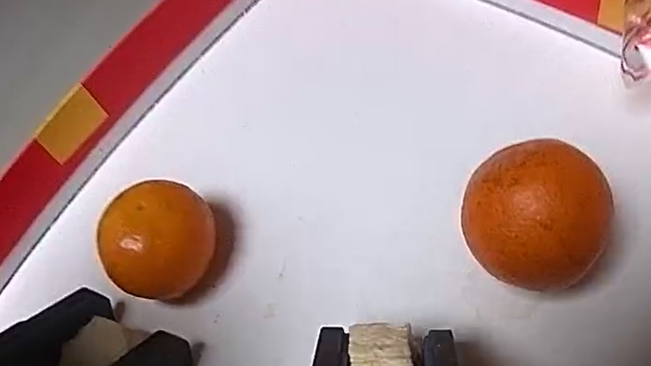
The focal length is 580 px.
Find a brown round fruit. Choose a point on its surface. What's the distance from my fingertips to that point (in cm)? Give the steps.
Where the fingertips would meet: at (389, 354), depth ≈ 12.9 cm
Brown round fruit: at (536, 210), depth ≈ 10.9 cm
Ahead = object depth − fingertip depth = 10.9 − 12.9 = -2.0 cm
Right of the fingertips ≈ 2.8 cm
Down from the fingertips ≈ -3.3 cm
Distance = √(ahead² + right² + down²) = √((-2.0)² + 2.8² + (-3.3)²) = 4.8 cm
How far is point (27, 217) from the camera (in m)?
0.171
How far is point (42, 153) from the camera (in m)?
0.168
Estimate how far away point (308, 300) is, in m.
0.143
